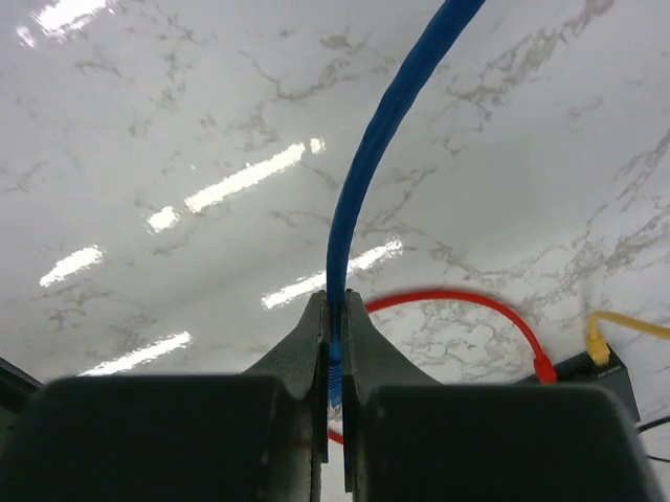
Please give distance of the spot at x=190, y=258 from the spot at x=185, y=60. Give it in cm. 10.9 cm
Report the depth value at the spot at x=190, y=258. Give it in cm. 23.8 cm
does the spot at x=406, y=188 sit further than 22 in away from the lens no
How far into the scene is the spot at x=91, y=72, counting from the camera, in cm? 17.6 cm
